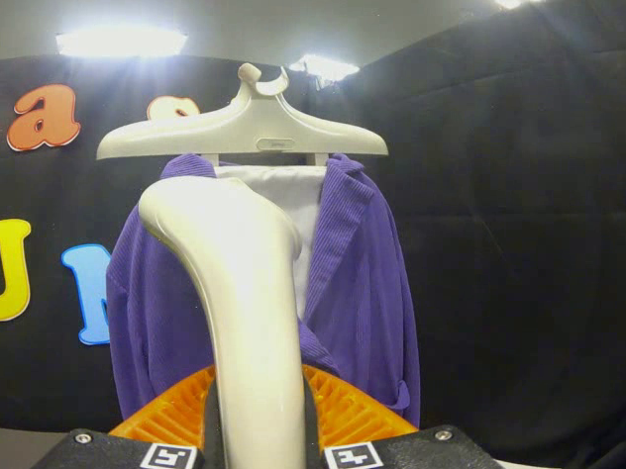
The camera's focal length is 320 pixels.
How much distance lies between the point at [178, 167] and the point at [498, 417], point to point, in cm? Roughly 99.0 cm.
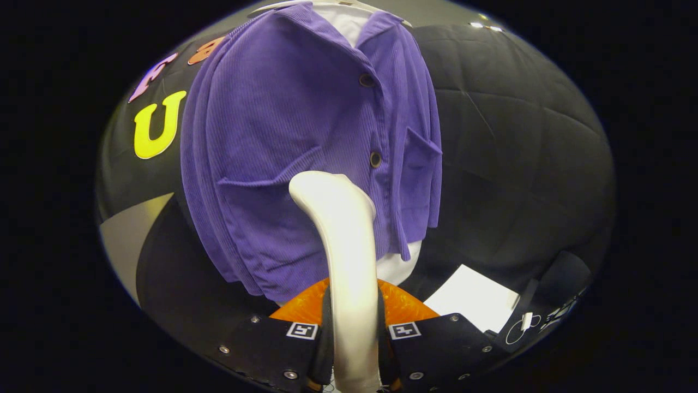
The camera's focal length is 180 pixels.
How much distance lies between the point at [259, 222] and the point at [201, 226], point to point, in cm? Roughly 9.1 cm.
